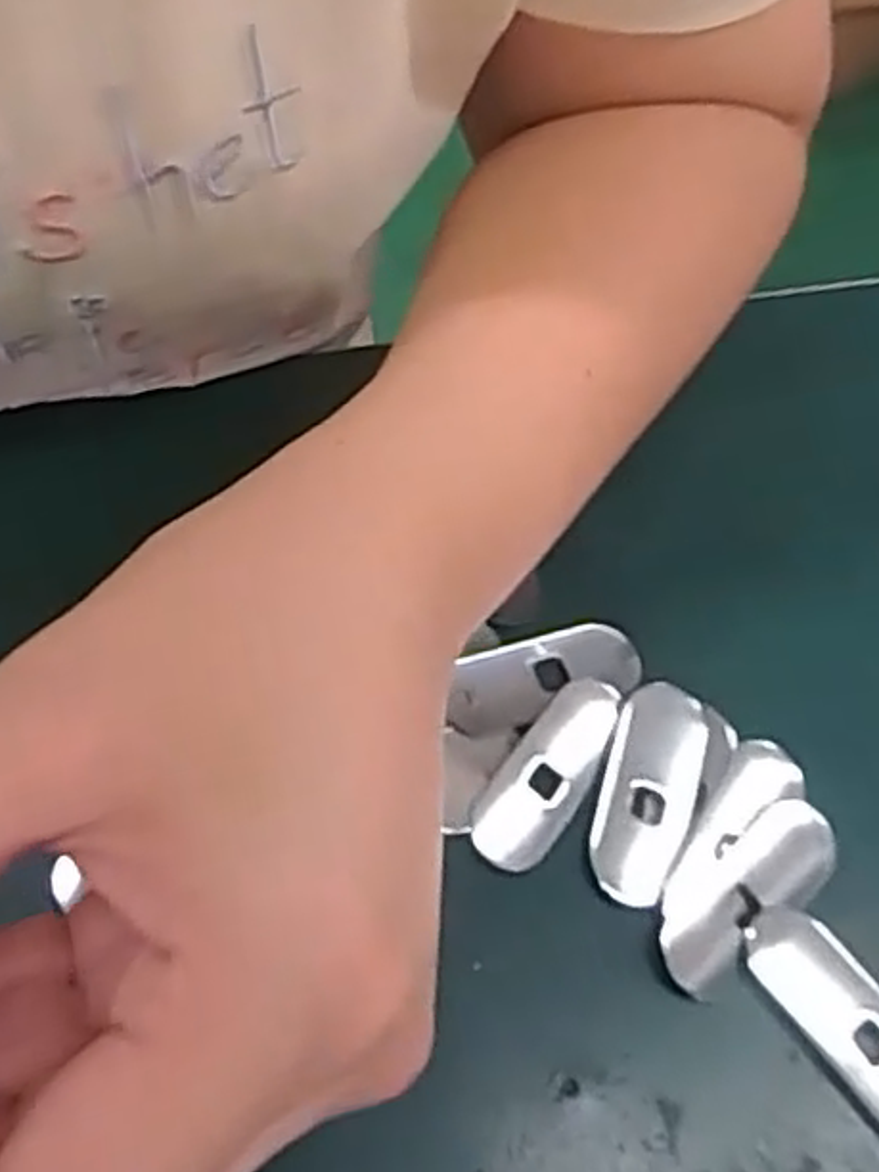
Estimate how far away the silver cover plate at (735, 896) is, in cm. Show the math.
Edges: (664, 969), (829, 823)
Physical span ≈ 4.8 cm
Apparent span = √((829 − 664)² + (969 − 823)²) = 220 px
Focal length ≈ 1160 px
Depth = focal length × physical span / apparent span = 1160 × 4.8 / 220 = 25.3 cm
